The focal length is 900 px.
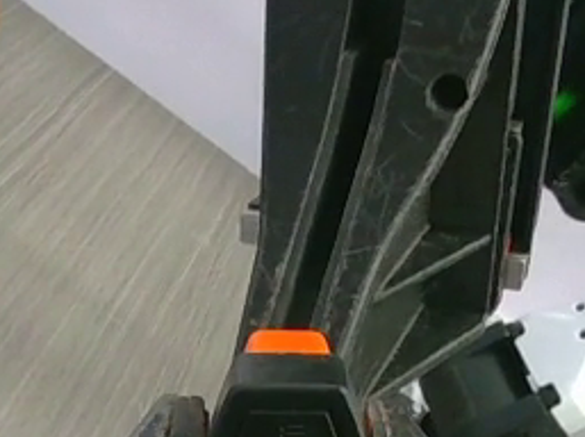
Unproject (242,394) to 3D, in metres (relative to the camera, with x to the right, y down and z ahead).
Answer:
(-0.006, 0.022, 0.108)

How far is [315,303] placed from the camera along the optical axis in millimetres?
190

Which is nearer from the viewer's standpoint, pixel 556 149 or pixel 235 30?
pixel 556 149

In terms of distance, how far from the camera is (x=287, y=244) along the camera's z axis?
0.183 m

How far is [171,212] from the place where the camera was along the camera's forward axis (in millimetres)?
674

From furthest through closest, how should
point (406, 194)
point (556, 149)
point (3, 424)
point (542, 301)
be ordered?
point (542, 301)
point (3, 424)
point (556, 149)
point (406, 194)

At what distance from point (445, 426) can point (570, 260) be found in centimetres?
37.2

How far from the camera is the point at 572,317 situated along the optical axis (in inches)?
20.09

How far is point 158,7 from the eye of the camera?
77.1 cm

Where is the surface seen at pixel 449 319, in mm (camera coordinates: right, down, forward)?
(39, 25, 218)

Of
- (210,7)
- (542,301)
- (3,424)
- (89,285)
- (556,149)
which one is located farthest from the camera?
(542,301)

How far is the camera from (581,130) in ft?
1.003

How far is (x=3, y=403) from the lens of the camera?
467 mm

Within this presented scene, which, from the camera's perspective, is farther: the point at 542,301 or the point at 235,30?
the point at 542,301

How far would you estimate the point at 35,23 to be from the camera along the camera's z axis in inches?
29.15

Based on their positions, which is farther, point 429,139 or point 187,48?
point 187,48

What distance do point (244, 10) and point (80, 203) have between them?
0.236 m

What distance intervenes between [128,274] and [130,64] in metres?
0.263

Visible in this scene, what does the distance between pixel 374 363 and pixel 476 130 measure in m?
0.059

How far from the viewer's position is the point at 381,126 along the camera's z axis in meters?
0.188

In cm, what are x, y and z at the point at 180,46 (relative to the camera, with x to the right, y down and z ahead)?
(-9.5, -14.5, 78.3)
